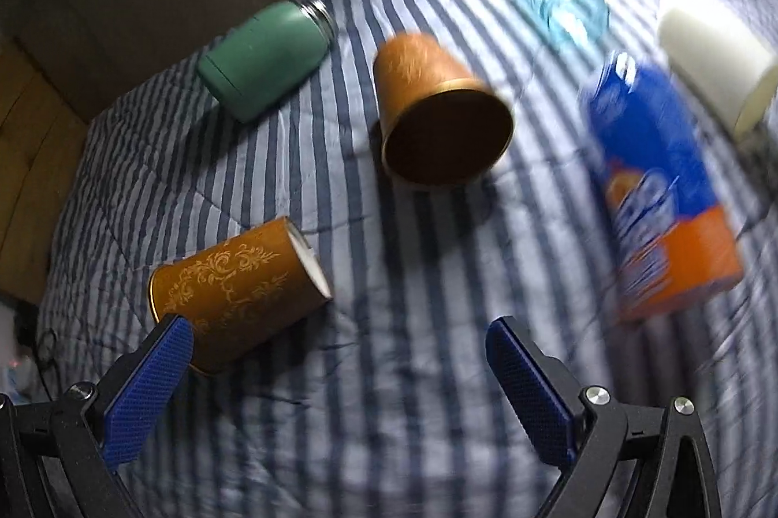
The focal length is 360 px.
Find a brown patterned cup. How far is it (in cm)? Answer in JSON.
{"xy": [238, 292], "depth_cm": 17.2}
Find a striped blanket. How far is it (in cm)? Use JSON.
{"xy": [366, 435], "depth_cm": 16.4}
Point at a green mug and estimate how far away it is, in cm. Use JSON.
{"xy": [286, 40], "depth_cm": 27.7}
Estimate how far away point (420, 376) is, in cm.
16.9
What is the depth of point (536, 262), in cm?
16.9
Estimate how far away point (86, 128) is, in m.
0.58
